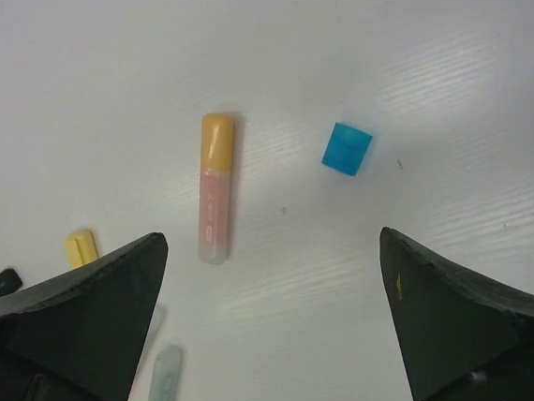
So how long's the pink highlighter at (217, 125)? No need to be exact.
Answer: ~5 inches
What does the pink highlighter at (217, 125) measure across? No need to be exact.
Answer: ~1 inch
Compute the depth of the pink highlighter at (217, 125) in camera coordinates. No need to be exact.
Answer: ~11 inches
